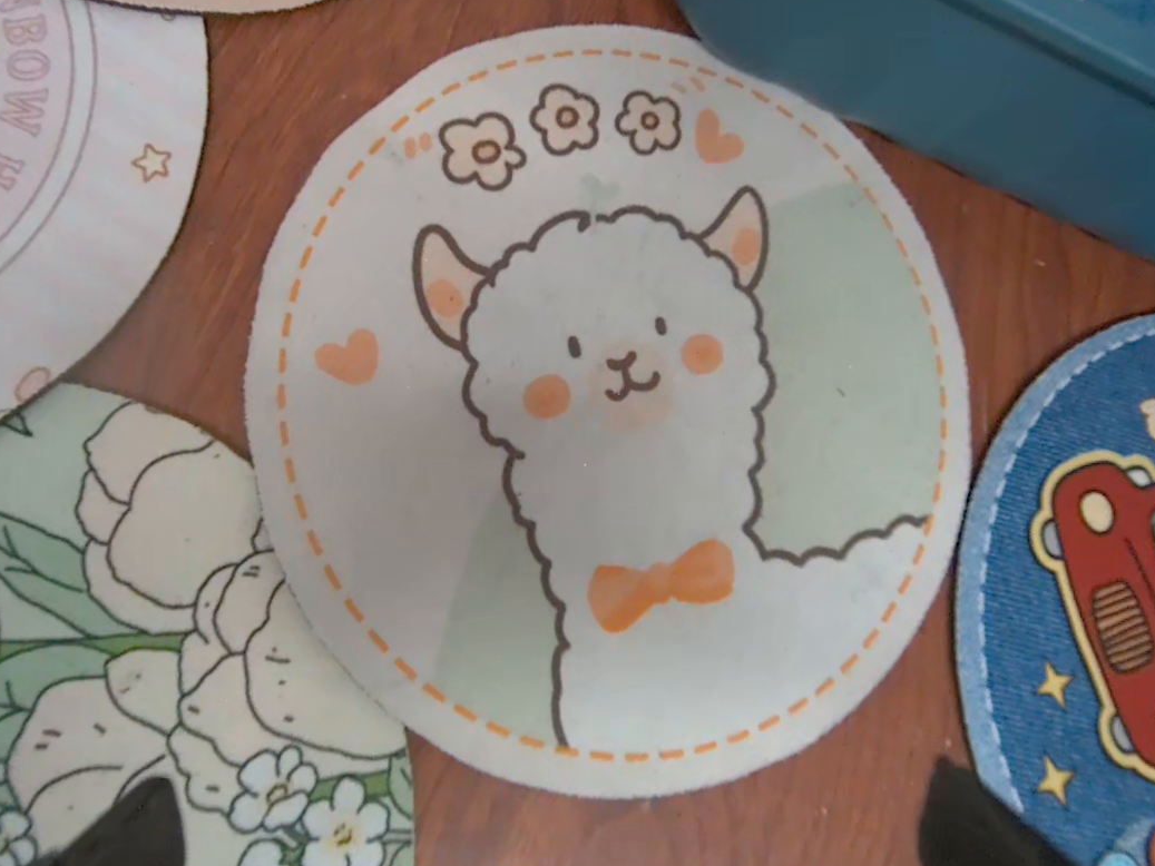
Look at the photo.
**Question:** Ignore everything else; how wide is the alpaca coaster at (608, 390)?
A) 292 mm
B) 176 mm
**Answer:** B) 176 mm

